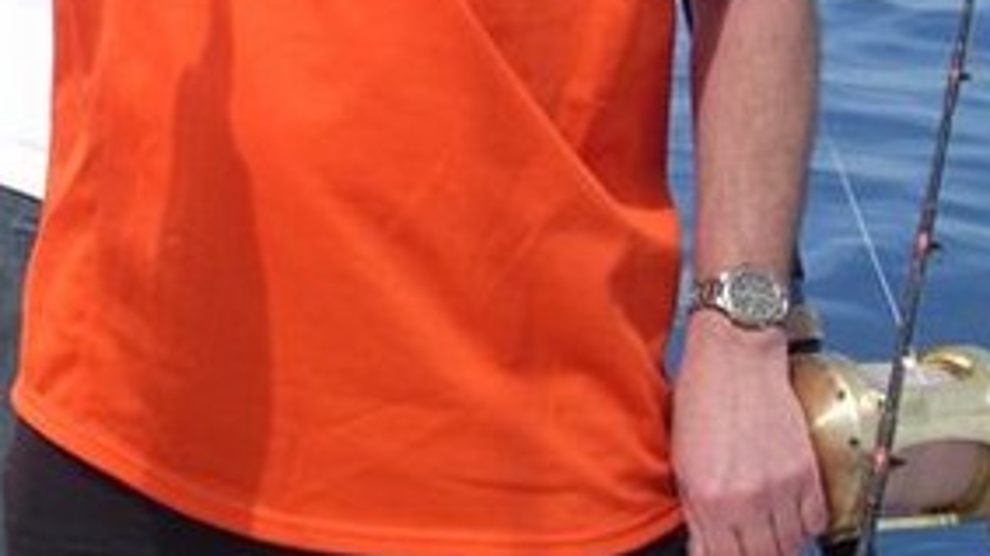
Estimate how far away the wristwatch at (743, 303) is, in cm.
213.0
